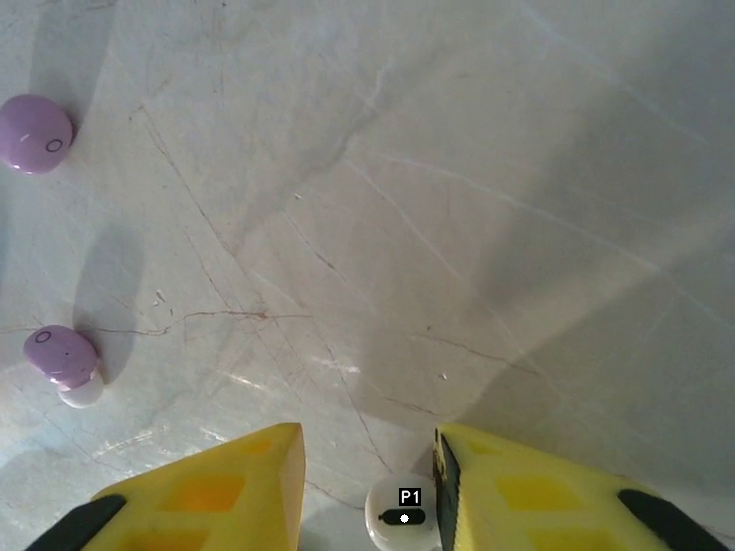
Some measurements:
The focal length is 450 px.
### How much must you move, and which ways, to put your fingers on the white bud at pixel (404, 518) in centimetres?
right 0.7 cm, down 1.4 cm and back 0.6 cm

